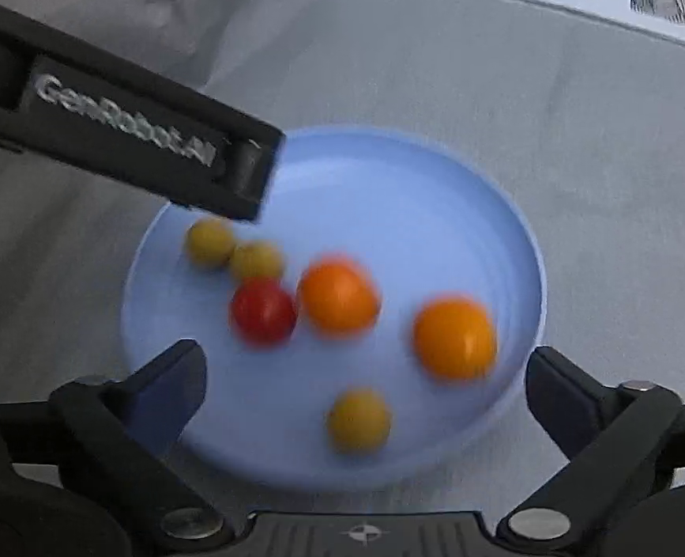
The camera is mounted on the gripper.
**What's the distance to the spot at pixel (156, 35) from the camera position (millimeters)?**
Maybe 340 mm.

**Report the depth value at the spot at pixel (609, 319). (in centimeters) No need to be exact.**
Around 27 cm.

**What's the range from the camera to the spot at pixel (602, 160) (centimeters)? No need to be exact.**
Approximately 33 cm.

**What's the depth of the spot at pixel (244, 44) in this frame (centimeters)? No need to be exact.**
Looks like 42 cm.

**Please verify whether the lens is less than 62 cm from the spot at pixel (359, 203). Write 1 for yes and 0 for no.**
1

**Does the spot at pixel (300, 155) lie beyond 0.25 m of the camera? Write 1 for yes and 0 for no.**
1

